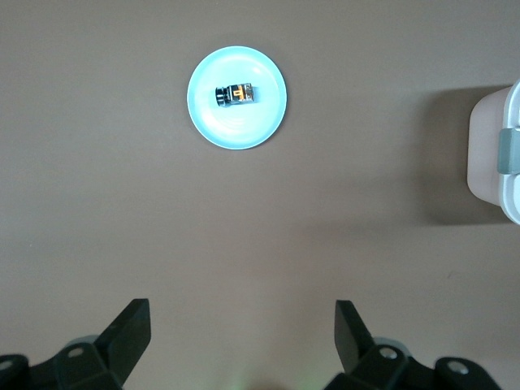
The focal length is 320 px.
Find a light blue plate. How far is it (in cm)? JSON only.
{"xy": [239, 126], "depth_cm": 60.3}
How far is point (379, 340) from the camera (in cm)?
66.3
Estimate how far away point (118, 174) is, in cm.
63.7
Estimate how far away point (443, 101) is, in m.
0.581
